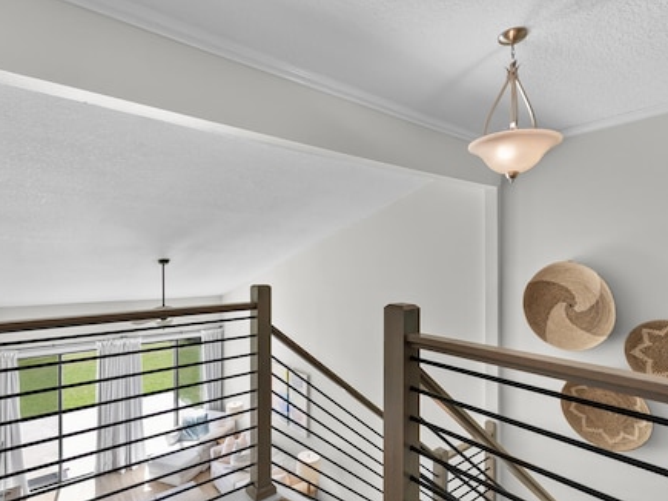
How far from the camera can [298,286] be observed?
16.8ft

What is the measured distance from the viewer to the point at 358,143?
2335 millimetres

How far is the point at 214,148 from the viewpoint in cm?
252

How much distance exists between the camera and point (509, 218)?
3159 mm

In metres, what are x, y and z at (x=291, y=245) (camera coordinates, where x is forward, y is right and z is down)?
(4.79, -0.49, -0.05)

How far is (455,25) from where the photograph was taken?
1750 mm

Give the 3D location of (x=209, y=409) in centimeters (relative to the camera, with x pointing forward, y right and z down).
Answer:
(676, -204, 261)

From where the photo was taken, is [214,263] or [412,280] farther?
[214,263]

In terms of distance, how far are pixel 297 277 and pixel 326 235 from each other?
2.53ft

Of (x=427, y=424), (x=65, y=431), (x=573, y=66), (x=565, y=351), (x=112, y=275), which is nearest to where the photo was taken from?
(x=427, y=424)

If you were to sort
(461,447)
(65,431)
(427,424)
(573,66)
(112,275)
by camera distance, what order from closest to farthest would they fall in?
(427,424) < (573,66) < (461,447) < (112,275) < (65,431)

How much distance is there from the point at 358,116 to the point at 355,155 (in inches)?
8.7

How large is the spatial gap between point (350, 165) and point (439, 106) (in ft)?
2.65

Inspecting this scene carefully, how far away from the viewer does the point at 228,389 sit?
23.7 feet

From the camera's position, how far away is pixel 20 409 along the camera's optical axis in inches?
229

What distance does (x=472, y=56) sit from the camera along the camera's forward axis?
77.9 inches

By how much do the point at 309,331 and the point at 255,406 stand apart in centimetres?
293

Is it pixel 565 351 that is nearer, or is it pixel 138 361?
pixel 565 351

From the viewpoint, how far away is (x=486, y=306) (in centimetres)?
319

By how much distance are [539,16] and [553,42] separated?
0.23 meters

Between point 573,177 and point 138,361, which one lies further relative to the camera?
point 138,361

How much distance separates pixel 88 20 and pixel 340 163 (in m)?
1.78

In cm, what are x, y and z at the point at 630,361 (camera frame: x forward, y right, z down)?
(247, 170, 65)
